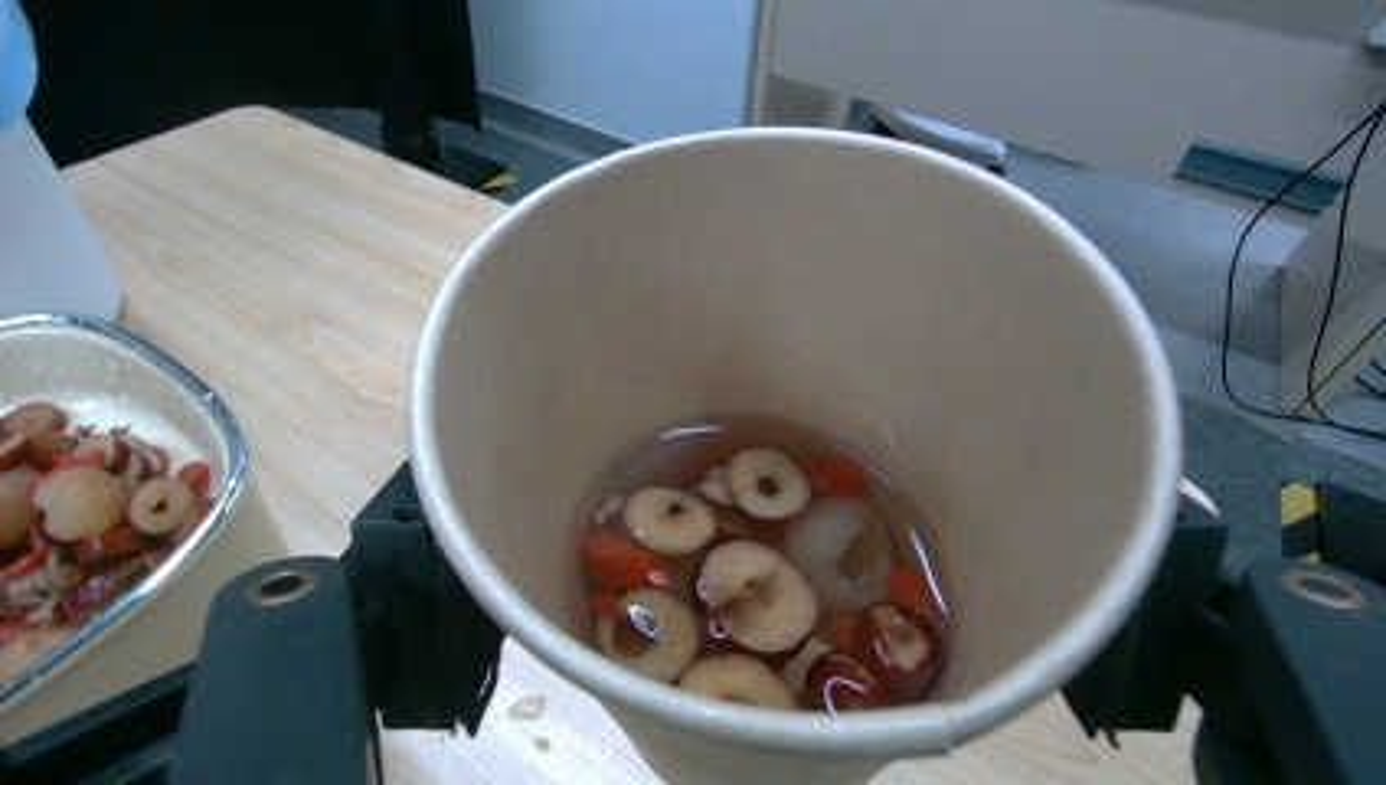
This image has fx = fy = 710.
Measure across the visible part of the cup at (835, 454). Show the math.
True size ≈ 7.0 cm
Edges: (413, 454), (1178, 454)
Size in the image = 1178 - 413 = 765 px
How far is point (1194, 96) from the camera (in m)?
1.10
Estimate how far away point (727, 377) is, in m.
0.14
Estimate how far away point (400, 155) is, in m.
1.64
